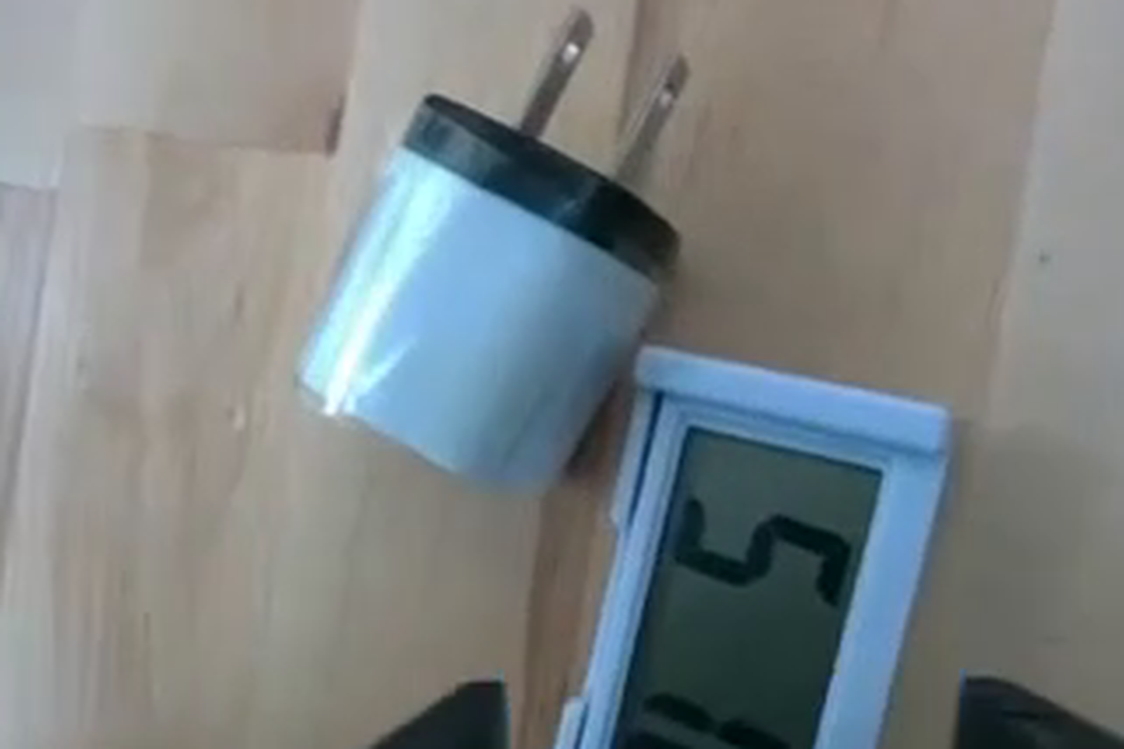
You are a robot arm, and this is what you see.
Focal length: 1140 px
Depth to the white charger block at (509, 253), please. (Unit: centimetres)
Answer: around 11.3 cm
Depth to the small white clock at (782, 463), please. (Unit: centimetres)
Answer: around 13.0 cm
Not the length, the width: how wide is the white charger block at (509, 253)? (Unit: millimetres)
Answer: around 31 mm
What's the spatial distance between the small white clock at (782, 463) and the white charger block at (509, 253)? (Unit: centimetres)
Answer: around 3.9 cm
